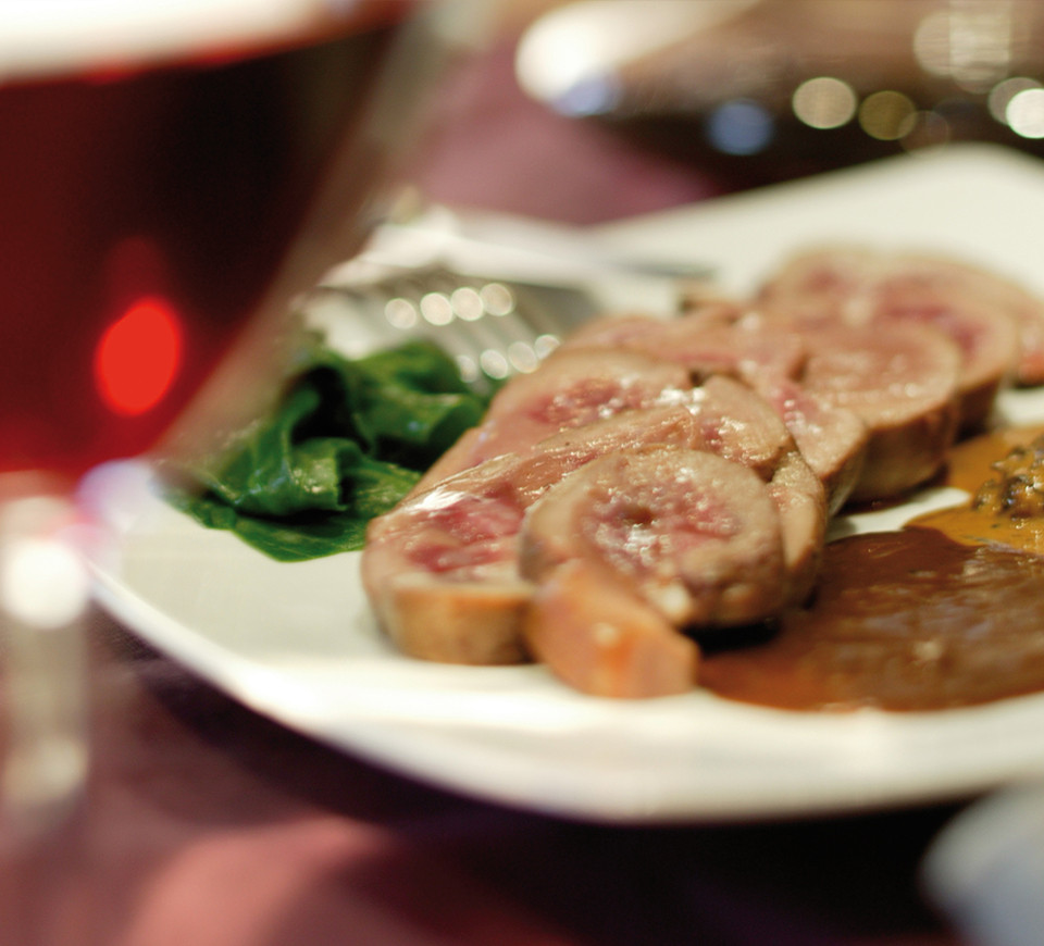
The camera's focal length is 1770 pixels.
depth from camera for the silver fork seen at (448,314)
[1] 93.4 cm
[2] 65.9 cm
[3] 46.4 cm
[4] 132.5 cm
[3] 46.4 cm
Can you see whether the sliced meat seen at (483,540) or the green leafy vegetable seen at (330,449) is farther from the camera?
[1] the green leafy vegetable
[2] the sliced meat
[1] the green leafy vegetable
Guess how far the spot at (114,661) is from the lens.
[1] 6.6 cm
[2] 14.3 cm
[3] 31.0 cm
[3] 31.0 cm
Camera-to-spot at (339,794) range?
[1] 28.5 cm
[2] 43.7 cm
[1] 28.5 cm
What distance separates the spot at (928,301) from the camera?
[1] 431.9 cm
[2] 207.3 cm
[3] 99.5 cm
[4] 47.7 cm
[4] 47.7 cm
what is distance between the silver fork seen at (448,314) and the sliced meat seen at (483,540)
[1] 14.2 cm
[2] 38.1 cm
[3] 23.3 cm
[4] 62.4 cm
[1] 14.2 cm
